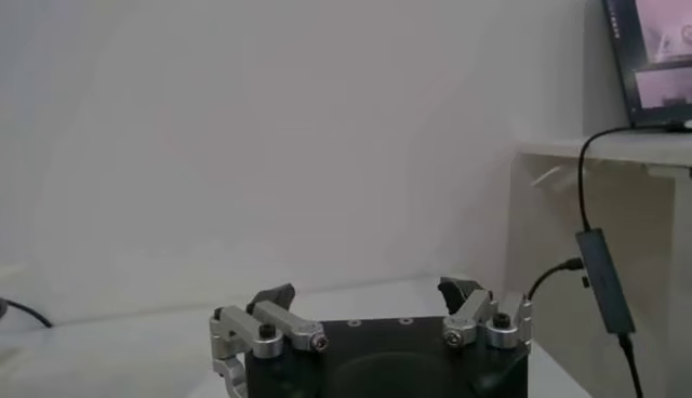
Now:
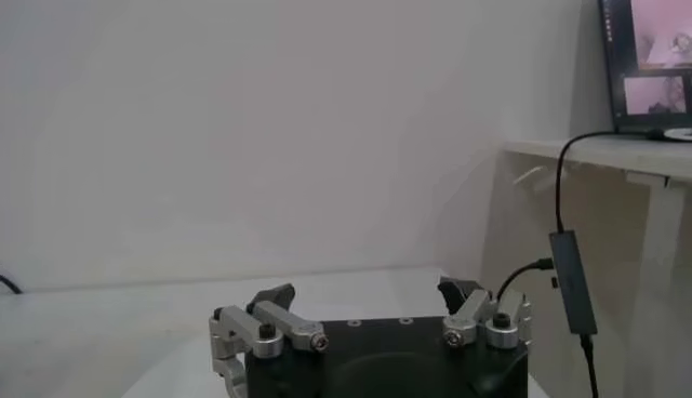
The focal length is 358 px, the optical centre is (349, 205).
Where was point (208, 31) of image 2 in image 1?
[221, 60]
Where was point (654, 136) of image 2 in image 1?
[674, 128]
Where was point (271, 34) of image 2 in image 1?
[282, 57]
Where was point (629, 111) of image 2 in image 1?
[644, 106]
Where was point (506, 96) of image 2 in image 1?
[517, 100]
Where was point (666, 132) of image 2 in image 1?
[686, 123]
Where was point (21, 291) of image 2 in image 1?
[51, 324]
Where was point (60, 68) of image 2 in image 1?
[83, 106]
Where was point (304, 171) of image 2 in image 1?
[321, 188]
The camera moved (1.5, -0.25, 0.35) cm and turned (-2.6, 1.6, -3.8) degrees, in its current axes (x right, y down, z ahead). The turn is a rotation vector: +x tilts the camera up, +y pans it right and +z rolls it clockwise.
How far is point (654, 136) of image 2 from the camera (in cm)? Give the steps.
In image 1: (674, 128)
Lens distortion: small
Corrected for the turn = (674, 128) rotated by (2.6, -1.6, 3.8) degrees = (664, 134)
Disparity in x = 664 − 654 = 10 px
Pixels from centre = 664 − 349 = 315 px
Depth = (focal length × move right − pixels from centre × move ahead) ÷ disparity = (358 × 1.5 − 315 × 0.35) ÷ 10 = (537 − 110.25) ÷ 10 = 426.75 ÷ 10 = 42.7 cm
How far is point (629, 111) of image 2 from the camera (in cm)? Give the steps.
In image 1: (644, 106)
Lens distortion: small
Corrected for the turn = (644, 106) rotated by (2.6, -1.6, 3.8) degrees = (637, 110)
Disparity in x = 637 − 629 = 8 px, too small to triangulate
Estimated depth ≈ 51.1 cm
